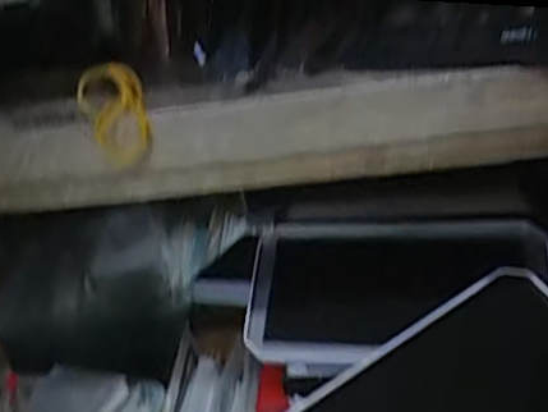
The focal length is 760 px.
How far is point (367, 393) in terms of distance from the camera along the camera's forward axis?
47.3 centimetres

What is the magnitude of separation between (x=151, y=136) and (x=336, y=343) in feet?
0.622

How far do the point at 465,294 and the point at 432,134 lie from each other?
14.8cm

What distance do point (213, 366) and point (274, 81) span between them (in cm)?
35.5

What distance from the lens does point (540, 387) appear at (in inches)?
16.91

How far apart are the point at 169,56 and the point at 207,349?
33.4cm

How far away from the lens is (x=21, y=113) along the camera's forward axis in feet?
1.064

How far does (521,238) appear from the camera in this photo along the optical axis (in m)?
0.441

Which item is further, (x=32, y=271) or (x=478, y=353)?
(x=32, y=271)

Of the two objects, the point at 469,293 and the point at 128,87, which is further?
the point at 469,293

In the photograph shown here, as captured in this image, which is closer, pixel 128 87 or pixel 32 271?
pixel 128 87

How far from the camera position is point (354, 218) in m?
0.457

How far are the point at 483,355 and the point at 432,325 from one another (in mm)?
37

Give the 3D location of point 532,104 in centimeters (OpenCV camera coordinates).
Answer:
(9.2, -3.6, 27.3)

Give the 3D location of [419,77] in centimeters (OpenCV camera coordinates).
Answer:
(5.2, -4.6, 27.3)

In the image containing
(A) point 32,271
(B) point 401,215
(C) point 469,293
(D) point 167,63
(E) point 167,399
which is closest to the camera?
(D) point 167,63

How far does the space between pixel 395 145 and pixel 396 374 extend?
20.5cm

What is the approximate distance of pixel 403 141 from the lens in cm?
28.9

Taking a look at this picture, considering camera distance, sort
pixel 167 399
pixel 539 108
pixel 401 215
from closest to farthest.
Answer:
pixel 539 108, pixel 401 215, pixel 167 399

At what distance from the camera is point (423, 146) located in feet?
0.954

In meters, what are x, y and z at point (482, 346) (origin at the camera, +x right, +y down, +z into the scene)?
(0.112, 0.075, 0.412)

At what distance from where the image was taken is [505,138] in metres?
0.287

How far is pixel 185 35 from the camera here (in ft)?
1.110
